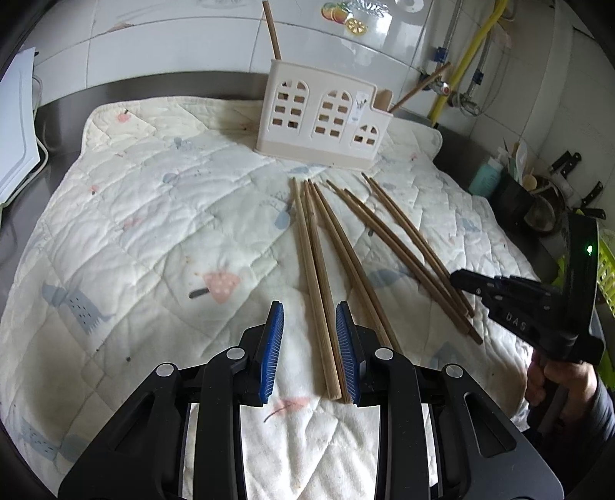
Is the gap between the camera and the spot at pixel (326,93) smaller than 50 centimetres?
Yes.
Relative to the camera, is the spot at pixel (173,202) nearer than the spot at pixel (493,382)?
No.
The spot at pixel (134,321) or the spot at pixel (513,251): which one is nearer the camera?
The spot at pixel (134,321).
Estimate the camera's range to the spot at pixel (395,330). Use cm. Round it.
16 centimetres.
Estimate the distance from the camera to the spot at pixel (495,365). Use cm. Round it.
15 centimetres.
